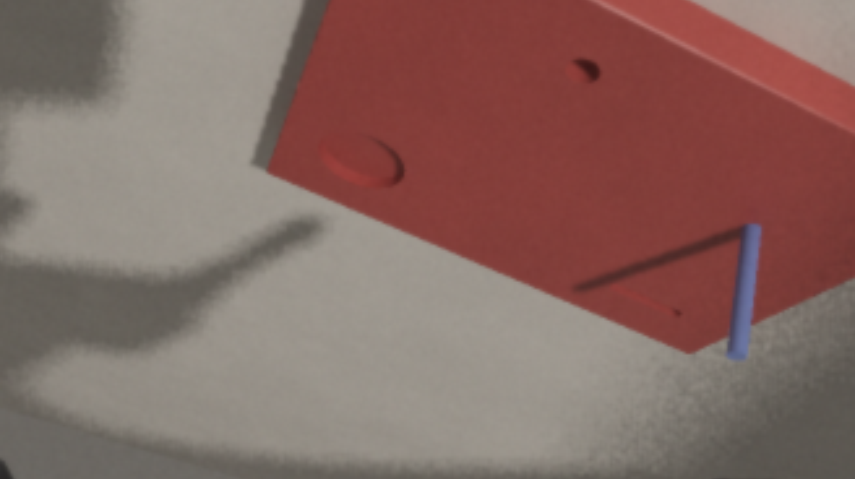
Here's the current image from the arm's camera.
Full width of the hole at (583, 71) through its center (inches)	0.3 in
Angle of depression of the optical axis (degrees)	30 deg
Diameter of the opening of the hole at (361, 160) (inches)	1.0 in
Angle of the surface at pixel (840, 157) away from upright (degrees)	90 deg
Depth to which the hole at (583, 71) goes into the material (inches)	0.2 in
